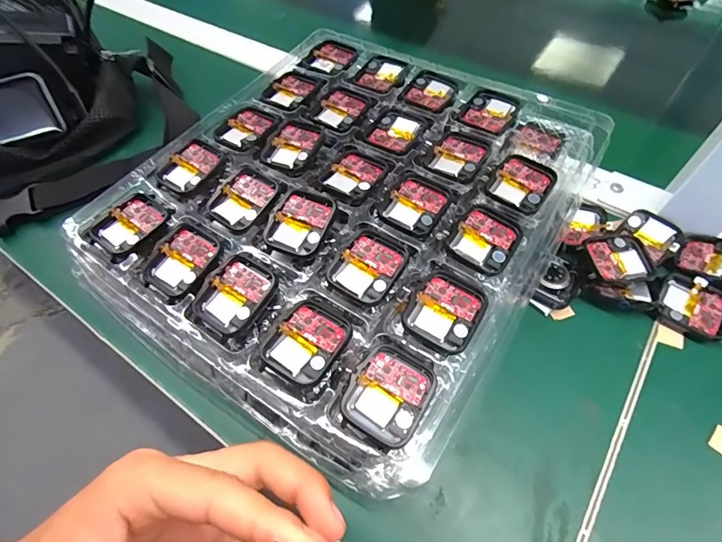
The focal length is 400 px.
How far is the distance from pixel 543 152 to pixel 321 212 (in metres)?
0.17

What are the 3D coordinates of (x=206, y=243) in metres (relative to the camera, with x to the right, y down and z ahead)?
(-0.094, -0.017, 0.246)

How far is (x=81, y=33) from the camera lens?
379 mm

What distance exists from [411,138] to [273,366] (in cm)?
19.0

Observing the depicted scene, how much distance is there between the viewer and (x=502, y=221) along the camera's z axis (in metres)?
0.25

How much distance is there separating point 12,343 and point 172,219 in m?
1.12

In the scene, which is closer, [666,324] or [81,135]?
[666,324]

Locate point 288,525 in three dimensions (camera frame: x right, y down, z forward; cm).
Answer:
(-2.6, 9.0, 14.3)

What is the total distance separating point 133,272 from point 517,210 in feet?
0.80

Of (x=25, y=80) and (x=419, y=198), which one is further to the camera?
(x=25, y=80)

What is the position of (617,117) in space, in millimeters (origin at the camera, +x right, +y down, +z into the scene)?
(721, -432, 1131)

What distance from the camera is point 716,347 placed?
0.26 metres

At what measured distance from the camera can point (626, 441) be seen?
23.3cm

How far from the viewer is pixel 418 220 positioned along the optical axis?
253 millimetres

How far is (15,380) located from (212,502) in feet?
4.01

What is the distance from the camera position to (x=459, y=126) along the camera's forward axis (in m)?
0.30

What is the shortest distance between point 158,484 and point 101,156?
1.089 feet

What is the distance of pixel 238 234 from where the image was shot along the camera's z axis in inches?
10.00

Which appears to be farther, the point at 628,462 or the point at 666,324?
the point at 666,324

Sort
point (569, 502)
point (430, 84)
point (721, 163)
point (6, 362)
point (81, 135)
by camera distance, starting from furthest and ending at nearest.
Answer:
point (6, 362), point (81, 135), point (430, 84), point (721, 163), point (569, 502)

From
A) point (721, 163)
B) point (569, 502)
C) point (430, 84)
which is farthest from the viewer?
point (430, 84)

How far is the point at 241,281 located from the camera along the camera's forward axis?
0.23 meters

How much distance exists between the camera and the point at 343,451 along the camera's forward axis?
0.20 m
